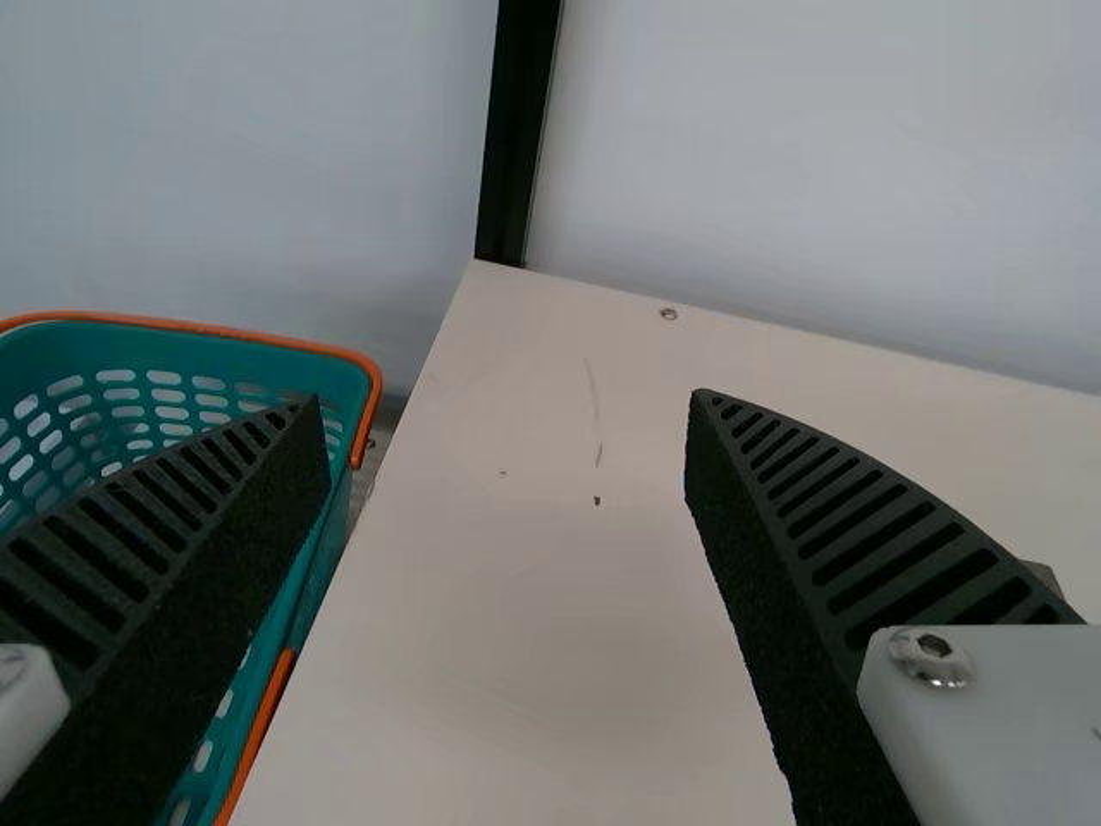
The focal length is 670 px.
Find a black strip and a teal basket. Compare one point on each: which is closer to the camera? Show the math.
Black strip: pixel (513, 35), depth ≈ 44.8 cm
Teal basket: pixel (97, 391), depth ≈ 52.4 cm
Depths: 44.8 < 52.4
Closer to the camera: black strip
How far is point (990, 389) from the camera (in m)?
0.553
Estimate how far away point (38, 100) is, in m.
0.568
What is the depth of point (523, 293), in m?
0.538
